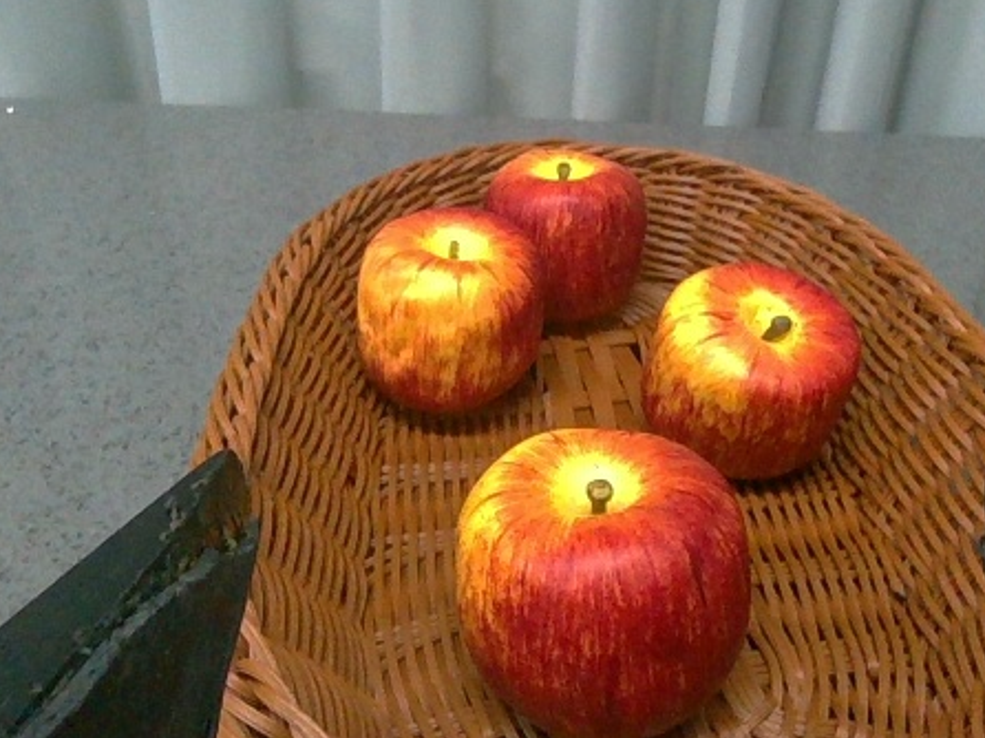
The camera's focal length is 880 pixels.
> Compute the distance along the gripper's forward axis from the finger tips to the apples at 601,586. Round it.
About 5 cm, forward only.
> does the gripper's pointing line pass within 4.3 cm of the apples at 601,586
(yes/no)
No.
